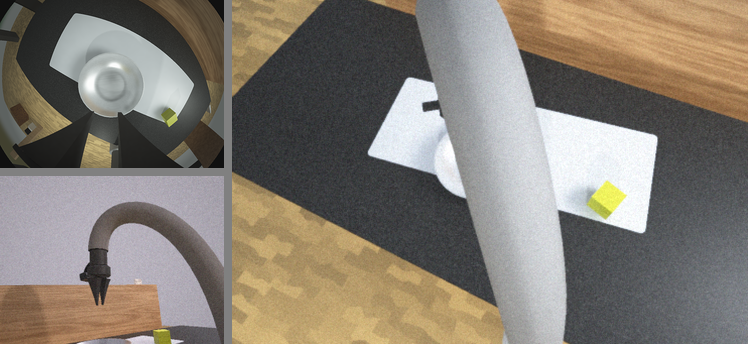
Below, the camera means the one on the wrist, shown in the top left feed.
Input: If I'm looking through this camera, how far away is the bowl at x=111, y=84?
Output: 23.0 centimeters
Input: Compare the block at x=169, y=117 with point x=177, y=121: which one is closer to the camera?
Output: the block at x=169, y=117
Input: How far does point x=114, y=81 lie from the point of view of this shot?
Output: 22.8 centimeters
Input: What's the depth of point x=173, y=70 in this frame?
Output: 21.8 centimeters
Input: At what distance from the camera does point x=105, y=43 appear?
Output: 21.0 centimeters
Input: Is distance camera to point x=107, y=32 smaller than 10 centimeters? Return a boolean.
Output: false
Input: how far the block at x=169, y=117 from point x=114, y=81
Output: 23.5 centimeters
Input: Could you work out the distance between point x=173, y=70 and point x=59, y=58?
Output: 39.7 centimeters
